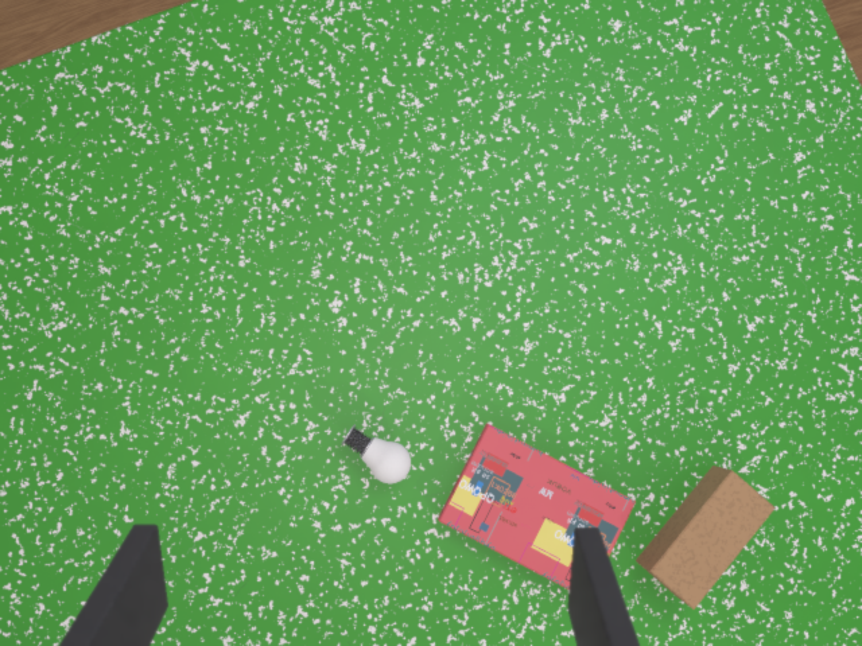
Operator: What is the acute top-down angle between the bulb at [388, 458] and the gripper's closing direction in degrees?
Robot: 33°
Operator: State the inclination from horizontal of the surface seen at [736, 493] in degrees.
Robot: 0°
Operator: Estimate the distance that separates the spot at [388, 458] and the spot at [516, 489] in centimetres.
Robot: 8 cm
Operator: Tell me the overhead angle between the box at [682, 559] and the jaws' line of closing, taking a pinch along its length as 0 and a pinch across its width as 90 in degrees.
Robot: 49°
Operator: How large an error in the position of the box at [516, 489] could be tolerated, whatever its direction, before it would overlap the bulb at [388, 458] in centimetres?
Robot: 3 cm
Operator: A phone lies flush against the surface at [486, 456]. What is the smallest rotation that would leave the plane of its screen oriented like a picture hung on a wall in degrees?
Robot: 90°
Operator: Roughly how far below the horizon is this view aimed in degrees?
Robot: 85°
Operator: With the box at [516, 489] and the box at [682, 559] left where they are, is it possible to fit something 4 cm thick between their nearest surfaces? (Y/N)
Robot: N
